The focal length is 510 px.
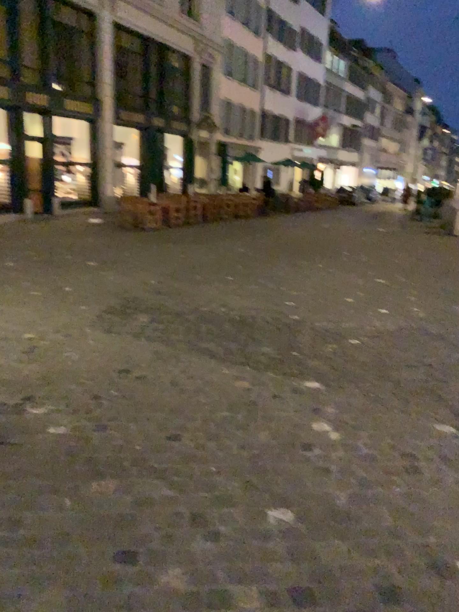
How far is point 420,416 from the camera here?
283 centimetres

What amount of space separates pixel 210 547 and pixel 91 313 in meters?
3.29

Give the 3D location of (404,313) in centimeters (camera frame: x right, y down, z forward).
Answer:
(164, 13, 476)

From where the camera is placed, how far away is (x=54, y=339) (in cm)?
402

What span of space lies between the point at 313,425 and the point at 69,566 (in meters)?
1.42

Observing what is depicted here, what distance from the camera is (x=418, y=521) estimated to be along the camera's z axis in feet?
6.46

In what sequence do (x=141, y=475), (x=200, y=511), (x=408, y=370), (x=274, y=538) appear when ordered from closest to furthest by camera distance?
(x=274, y=538)
(x=200, y=511)
(x=141, y=475)
(x=408, y=370)

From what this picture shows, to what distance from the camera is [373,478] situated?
224 cm

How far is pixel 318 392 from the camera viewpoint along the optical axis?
312 cm

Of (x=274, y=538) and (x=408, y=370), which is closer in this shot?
(x=274, y=538)

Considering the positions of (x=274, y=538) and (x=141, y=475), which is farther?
(x=141, y=475)

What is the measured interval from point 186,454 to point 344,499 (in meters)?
0.75

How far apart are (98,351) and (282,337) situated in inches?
57.1

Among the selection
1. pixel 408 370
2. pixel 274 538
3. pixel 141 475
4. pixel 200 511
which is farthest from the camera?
pixel 408 370

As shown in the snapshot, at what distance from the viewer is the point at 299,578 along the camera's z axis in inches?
66.4

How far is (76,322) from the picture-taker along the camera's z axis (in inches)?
176

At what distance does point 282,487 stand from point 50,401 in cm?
150

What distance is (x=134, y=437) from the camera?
256 cm

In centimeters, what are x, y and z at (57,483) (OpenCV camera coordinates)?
(-73, 78, 216)

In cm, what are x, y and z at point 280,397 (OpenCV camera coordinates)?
(31, 58, 305)

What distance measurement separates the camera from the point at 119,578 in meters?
1.66

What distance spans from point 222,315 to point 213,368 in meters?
1.26

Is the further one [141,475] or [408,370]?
[408,370]
